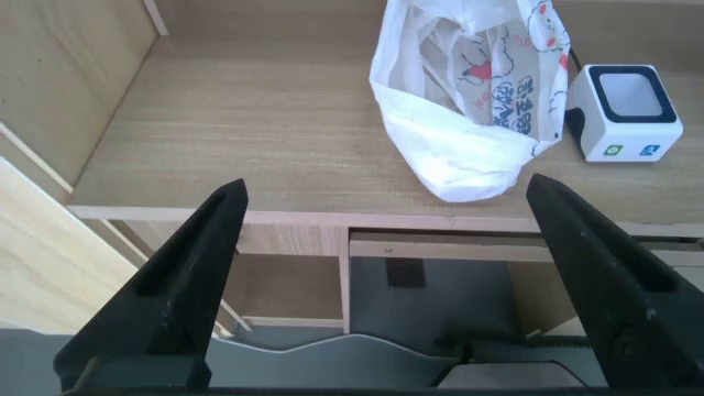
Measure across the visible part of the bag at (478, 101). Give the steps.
Physical span ≈ 21.2 cm
Opposite edges: (377, 101), (564, 101)
Apparent span = 564 - 377 = 187 px
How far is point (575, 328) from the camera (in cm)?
85.9
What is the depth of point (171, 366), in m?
0.06
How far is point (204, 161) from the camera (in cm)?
43.6
